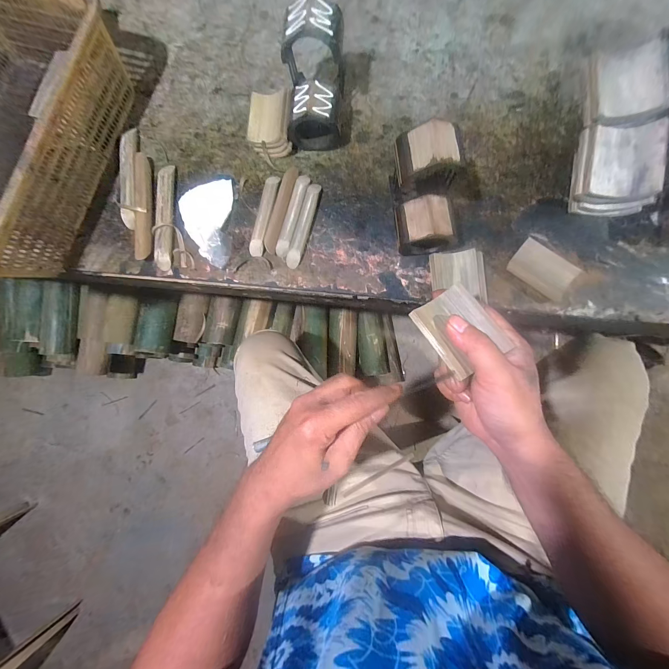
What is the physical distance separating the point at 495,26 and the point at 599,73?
160mm

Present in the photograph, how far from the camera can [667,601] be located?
228mm

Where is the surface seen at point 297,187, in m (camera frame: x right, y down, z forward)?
(-0.051, -0.200, 0.409)

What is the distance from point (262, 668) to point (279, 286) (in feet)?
1.219

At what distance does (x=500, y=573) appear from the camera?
305 millimetres

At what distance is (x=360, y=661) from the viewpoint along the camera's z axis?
7.59 inches

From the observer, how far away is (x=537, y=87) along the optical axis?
15.94 inches

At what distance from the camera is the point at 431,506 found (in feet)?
1.210

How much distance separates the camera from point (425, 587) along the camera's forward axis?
0.863 ft

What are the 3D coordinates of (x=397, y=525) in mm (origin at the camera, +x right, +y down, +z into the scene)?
(77, 232, 363)

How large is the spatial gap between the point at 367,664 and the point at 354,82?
62.3 cm

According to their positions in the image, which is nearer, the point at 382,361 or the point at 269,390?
the point at 269,390

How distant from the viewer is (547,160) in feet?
1.285

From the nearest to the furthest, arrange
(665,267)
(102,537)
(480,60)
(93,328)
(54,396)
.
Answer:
1. (665,267)
2. (480,60)
3. (93,328)
4. (102,537)
5. (54,396)

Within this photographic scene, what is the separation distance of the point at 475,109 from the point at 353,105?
6.64 inches

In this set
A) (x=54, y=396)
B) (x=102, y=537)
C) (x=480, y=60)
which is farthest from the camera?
(x=54, y=396)

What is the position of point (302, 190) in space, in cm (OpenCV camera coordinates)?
(-4.4, -19.7, 40.8)

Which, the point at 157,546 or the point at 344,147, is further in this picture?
the point at 157,546

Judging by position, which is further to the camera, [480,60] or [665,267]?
[480,60]

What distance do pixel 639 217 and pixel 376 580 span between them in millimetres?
512

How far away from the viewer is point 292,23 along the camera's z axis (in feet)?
1.080

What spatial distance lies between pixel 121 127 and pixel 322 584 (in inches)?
25.98

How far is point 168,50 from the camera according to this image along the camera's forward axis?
474 millimetres
